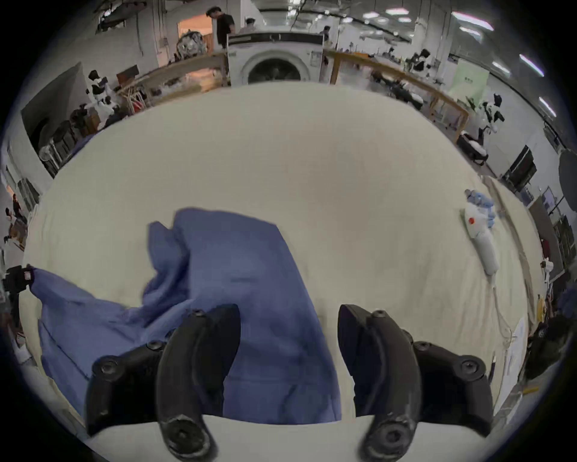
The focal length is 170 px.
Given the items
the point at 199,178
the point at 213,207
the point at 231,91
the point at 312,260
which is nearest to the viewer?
the point at 312,260

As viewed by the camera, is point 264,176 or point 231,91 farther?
point 231,91

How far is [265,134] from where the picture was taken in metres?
0.275

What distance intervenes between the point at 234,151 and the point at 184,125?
217 mm

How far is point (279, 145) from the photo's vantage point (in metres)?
0.259

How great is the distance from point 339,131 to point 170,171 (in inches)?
12.63

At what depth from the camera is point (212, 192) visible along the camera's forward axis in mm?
204

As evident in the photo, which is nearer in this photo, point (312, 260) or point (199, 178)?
point (312, 260)

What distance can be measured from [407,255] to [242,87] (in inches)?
28.85

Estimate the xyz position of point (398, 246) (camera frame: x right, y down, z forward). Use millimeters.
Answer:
(131, 18, 175)

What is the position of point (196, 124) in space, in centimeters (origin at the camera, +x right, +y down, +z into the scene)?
(-21.7, -25.2, 31.2)

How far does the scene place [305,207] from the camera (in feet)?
0.645

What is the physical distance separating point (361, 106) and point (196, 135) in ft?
1.530

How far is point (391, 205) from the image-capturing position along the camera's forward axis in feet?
0.672

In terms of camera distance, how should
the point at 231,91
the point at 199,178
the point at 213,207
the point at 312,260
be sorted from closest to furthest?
the point at 312,260, the point at 213,207, the point at 199,178, the point at 231,91

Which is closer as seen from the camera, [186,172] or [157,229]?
[157,229]

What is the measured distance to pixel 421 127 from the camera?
0.395 meters

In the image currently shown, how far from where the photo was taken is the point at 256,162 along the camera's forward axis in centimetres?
23.5

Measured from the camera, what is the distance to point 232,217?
187 mm

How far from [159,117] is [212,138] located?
1.203ft

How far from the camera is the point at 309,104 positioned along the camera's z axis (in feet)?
1.220

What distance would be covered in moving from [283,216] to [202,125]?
1.015 feet

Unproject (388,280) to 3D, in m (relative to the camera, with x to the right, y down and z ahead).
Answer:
(0.106, 0.053, 0.156)
